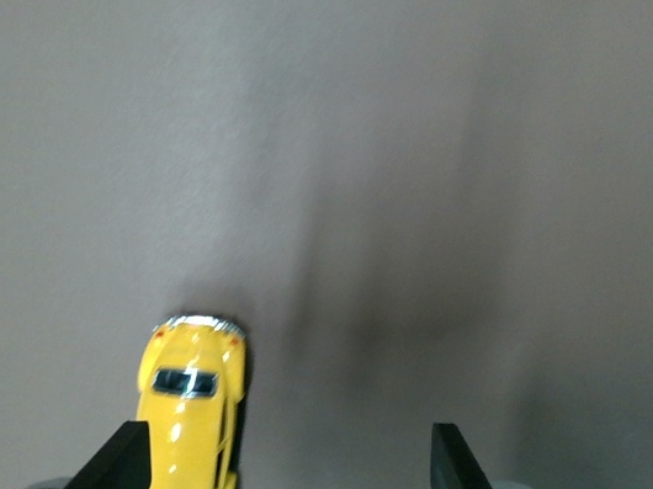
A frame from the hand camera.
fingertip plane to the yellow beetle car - 3.8cm
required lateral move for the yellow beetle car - left
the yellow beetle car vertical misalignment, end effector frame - up by 0.9cm
